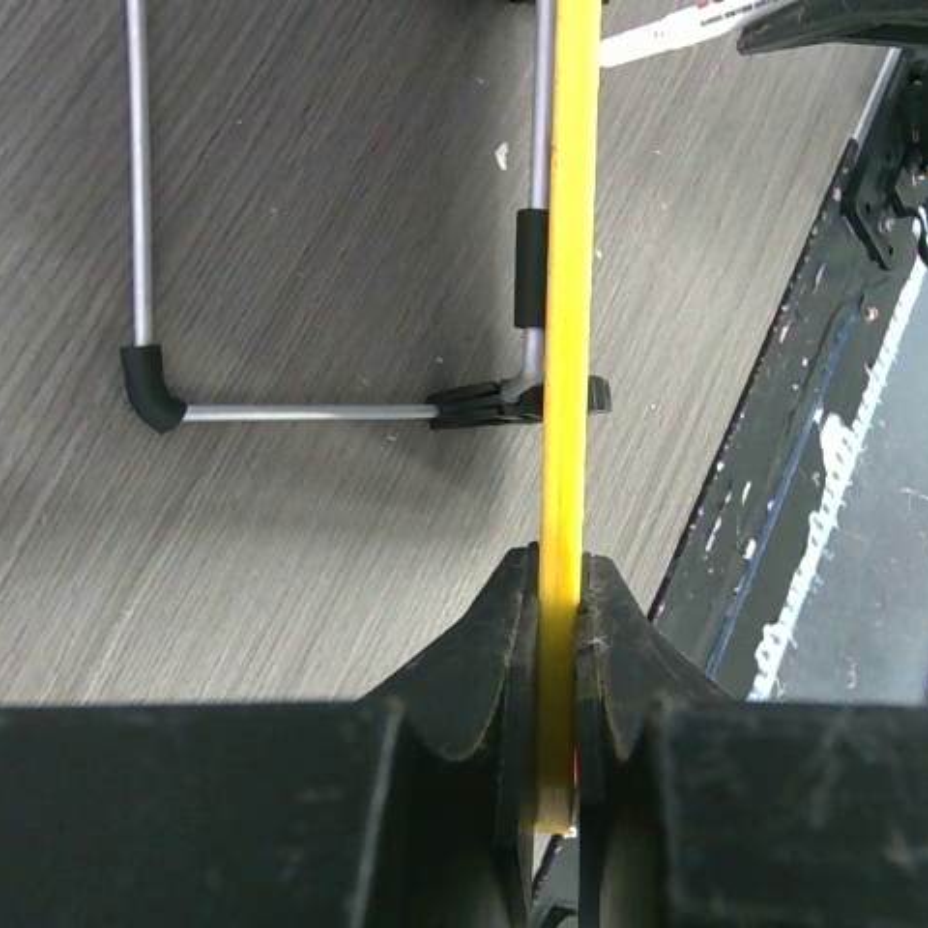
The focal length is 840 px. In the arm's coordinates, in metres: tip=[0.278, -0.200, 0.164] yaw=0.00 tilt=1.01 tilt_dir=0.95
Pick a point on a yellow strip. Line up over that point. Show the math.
Yellow strip: pixel (563, 242)
Where the gripper would land: (226, 485)
Error right in the image ≈ -0.022 m (measured parallel to the ground, though from here the point appears right of the landing spot)
Error up in the image ≈ 0.051 m
Image right, in the arm's axes = (cos(yaw), sin(yaw)) = (cos(0.00), sin(0.00)) = (1.000, 0.000)
Image up, in the arm's axes = (-sin(yaw), cos(yaw)) = (0.000, 1.000)
Move = error right × image right + error up × image up = -0.022 × (1.000, 0.000) + 0.051 × (0.000, 1.000) = (-0.022, 0.051) m
New position = tip + move = (0.278, -0.200) + (-0.022, 0.051) = (0.256, -0.149) m
Length of the move = √((-0.022)² + 0.051²) = 0.056 m
Lined up to begin with (within 0.02 m)? 0.056 ≥ 0.02, so no
